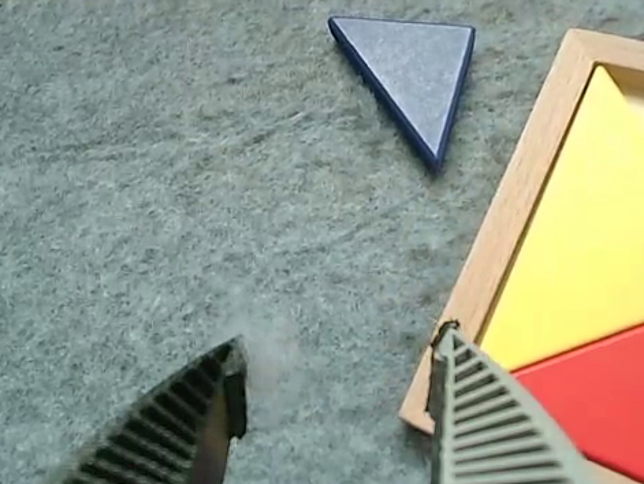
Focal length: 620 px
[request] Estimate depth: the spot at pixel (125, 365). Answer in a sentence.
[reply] It's roughly 18.2cm from the lens.
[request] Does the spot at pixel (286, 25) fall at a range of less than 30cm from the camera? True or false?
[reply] true
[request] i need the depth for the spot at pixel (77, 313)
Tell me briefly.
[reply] 19.3cm, roughly.
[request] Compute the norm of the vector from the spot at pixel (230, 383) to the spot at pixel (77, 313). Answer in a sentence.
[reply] They're about 10.0cm apart.
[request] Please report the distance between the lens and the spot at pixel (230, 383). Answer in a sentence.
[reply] Its depth is about 11.4cm.
